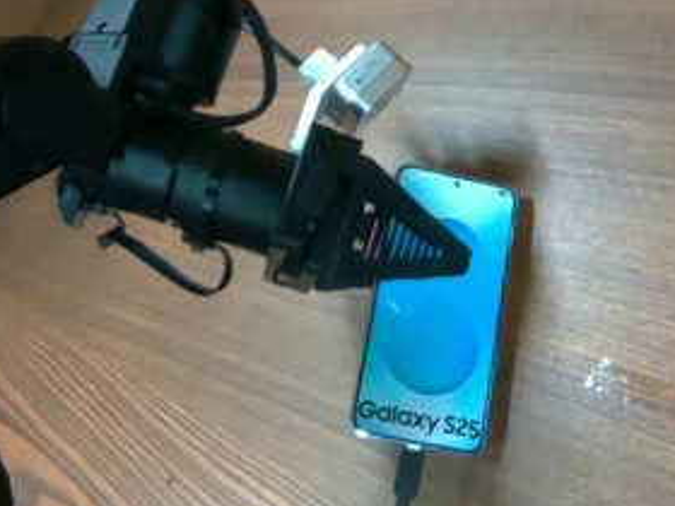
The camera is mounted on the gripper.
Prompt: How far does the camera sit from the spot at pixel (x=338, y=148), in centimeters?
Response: 37.0cm

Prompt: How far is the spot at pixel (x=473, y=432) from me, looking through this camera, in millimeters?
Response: 389mm

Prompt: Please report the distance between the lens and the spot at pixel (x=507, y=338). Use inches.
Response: 16.6in

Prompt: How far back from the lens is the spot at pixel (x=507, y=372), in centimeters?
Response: 41.5cm

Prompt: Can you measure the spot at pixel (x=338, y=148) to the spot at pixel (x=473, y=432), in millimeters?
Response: 155mm

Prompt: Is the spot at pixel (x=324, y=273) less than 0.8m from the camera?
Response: yes

